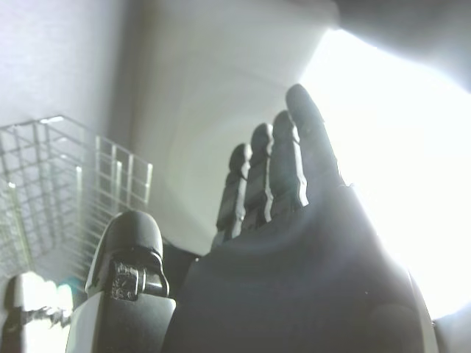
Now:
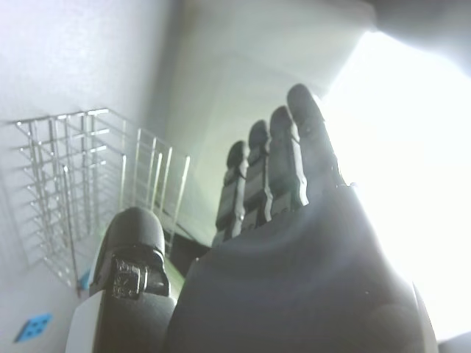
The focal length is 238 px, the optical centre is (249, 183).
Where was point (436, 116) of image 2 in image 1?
[399, 113]
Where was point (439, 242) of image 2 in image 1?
[408, 233]
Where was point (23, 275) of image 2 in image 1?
out of view
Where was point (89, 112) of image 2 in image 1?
[42, 121]
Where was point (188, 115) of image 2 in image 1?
[155, 118]
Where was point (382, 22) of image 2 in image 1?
[346, 21]
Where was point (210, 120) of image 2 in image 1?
[178, 123]
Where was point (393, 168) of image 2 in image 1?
[361, 164]
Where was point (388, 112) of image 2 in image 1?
[354, 110]
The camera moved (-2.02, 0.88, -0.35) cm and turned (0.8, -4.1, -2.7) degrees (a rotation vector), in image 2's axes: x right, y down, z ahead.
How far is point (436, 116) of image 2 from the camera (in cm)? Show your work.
In image 1: (399, 113)
Lens distortion: small
Corrected for the turn = (399, 113) rotated by (-0.8, 4.1, 2.7) degrees = (427, 121)
Parallax in x = 427 - 436 = -9 px, too small to triangulate
Depth by eye ~ 37.8 cm
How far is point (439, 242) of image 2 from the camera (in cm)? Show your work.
In image 1: (408, 233)
Lens distortion: small
Corrected for the turn = (408, 233) rotated by (-0.8, 4.1, 2.7) degrees = (432, 247)
Parallax in x = 432 - 439 = -7 px, too small to triangulate
Depth by eye ~ 47.8 cm
